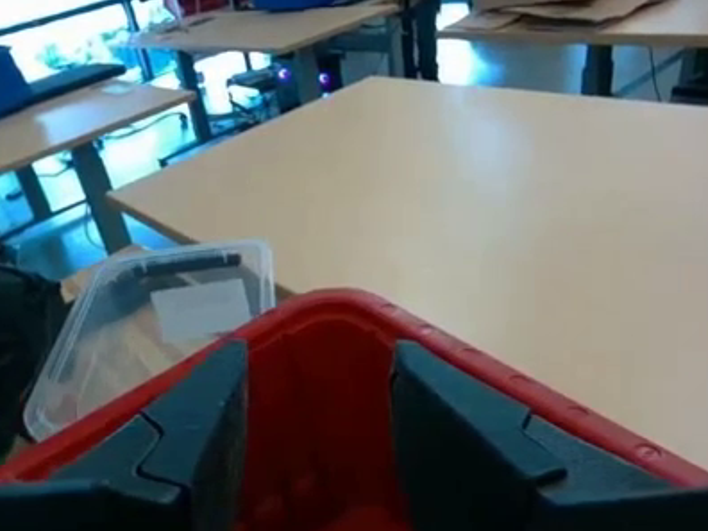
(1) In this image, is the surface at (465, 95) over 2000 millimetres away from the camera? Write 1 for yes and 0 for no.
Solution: 0
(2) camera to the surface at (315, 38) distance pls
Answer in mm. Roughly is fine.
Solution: 2520
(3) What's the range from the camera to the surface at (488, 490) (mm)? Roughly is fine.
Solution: 69
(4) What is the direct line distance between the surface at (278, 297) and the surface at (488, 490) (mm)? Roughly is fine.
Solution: 641
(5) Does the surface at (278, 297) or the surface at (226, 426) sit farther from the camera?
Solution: surface at (278, 297)
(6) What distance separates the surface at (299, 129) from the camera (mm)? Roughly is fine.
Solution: 1179
